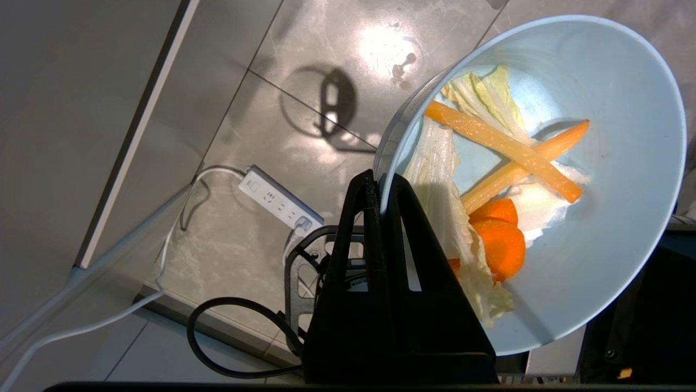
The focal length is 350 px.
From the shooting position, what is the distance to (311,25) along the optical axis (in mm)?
692

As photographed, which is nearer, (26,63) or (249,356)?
(26,63)

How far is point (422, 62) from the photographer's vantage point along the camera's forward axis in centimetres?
72.1

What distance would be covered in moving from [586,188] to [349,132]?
600 mm

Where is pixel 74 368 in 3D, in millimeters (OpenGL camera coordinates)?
(-462, -280, -589)

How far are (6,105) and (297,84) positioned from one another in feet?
1.94

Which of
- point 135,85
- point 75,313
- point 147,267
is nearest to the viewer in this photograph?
point 135,85

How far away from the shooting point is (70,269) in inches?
14.52

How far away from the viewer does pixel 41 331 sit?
37.2cm

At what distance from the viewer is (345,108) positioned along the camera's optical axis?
75.5cm

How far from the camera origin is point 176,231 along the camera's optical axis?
86.4cm

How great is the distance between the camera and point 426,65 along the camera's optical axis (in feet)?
2.37

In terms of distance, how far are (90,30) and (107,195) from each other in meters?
0.20

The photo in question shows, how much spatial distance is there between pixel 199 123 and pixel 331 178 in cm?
34.0

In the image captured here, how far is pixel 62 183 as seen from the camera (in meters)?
0.27

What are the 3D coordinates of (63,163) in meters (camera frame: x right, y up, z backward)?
(-0.209, 0.028, -0.256)

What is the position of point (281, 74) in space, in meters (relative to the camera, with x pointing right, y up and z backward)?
(-0.140, 0.261, -0.728)

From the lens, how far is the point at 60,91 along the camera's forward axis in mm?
211

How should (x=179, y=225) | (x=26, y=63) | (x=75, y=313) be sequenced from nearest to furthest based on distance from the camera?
(x=26, y=63) → (x=75, y=313) → (x=179, y=225)

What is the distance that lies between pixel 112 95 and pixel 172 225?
1.701ft

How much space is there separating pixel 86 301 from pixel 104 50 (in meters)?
0.38

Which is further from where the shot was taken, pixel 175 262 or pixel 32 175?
pixel 175 262

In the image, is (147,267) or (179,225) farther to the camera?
(179,225)
